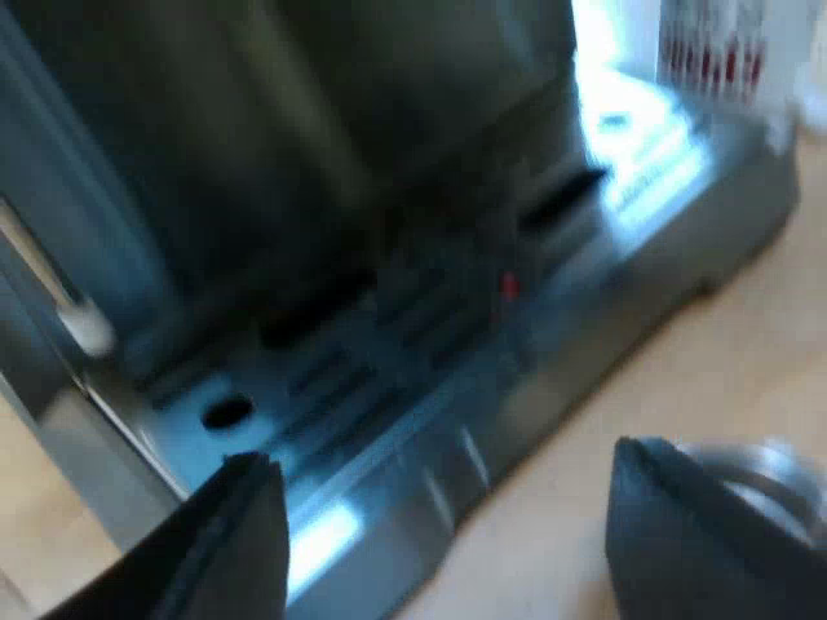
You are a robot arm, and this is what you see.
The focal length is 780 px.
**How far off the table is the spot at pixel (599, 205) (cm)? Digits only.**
5.8

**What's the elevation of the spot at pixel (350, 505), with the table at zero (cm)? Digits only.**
5.4

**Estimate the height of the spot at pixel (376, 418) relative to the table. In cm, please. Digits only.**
5.7

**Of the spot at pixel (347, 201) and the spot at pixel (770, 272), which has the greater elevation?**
spot at pixel (347, 201)

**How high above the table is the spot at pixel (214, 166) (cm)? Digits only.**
10.7

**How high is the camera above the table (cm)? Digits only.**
26.4

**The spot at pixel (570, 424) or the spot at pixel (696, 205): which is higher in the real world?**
spot at pixel (696, 205)

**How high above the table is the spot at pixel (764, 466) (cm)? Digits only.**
5.8

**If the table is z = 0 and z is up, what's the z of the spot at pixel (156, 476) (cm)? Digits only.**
5.7

